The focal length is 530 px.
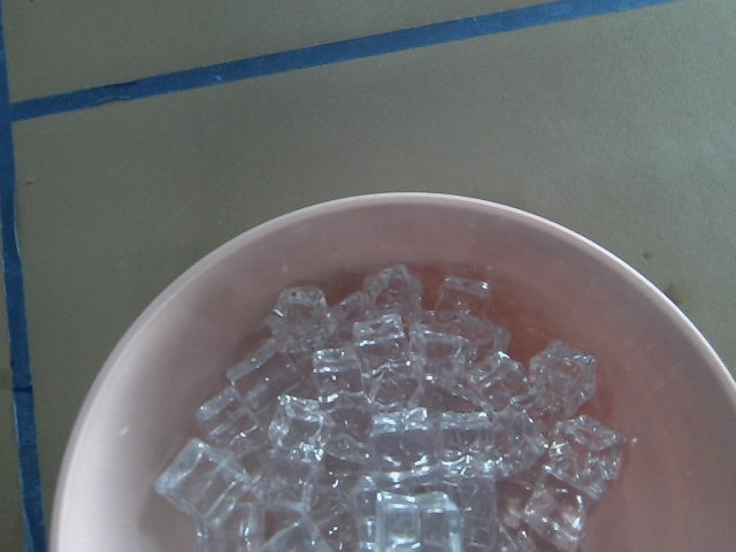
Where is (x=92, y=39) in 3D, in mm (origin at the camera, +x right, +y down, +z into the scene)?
(-142, -121, 272)

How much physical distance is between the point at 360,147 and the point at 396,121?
0.071 ft

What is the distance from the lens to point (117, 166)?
0.27 metres

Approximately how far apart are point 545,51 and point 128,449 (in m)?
0.25

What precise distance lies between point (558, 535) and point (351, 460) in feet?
0.28

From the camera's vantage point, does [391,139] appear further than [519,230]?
Yes

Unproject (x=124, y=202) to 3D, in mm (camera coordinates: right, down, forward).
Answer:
(-122, -35, 264)

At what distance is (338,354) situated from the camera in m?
0.21

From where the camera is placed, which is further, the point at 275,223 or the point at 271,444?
the point at 271,444

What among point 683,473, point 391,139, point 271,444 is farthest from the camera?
point 391,139

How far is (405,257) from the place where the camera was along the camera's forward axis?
0.19m

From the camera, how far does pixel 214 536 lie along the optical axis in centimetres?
19.8

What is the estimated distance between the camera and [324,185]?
258mm

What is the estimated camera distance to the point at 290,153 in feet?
0.86

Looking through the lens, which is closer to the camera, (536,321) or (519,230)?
(519,230)

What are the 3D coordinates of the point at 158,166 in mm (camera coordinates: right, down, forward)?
(-105, -54, 265)

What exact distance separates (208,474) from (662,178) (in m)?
0.24

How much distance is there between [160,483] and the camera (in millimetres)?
192

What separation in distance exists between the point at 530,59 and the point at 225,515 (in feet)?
0.79

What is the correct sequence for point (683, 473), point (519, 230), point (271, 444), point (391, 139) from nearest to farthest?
point (519, 230)
point (683, 473)
point (271, 444)
point (391, 139)

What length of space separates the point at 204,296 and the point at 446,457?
0.10m

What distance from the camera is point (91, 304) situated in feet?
0.86

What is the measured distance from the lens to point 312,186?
0.26 metres
